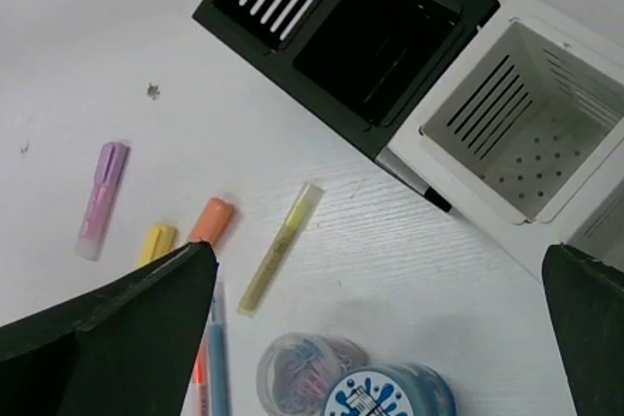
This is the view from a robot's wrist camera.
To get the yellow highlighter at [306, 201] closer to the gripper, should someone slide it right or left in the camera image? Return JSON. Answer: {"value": "right"}
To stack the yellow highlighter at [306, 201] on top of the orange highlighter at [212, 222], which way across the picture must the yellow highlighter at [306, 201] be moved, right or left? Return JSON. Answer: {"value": "left"}
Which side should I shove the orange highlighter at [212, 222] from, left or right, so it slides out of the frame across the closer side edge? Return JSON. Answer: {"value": "right"}
